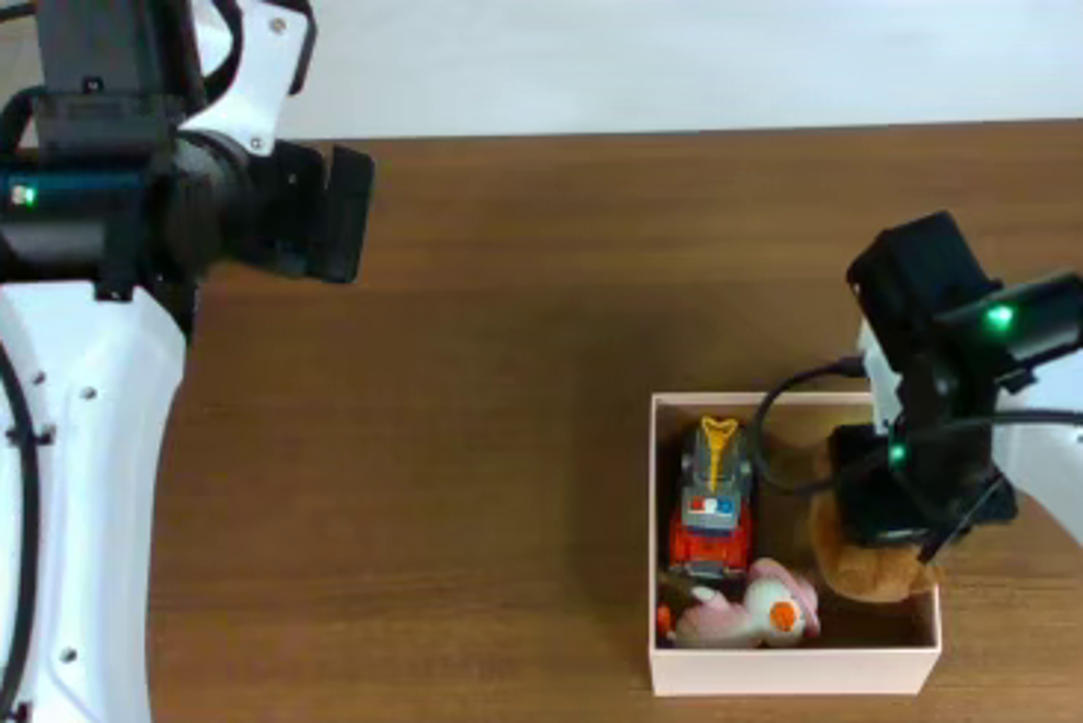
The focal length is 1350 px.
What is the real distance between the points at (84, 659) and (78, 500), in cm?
5.6
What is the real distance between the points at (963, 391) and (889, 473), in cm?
14.7
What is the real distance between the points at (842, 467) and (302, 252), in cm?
30.8
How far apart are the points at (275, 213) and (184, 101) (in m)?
0.11
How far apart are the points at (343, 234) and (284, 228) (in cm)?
3.2
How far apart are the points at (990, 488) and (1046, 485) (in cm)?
18.9
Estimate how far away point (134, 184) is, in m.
0.49
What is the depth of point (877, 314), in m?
0.69
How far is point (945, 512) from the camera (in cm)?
74.0
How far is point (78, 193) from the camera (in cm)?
49.1
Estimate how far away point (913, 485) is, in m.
0.72
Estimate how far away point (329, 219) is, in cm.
69.0
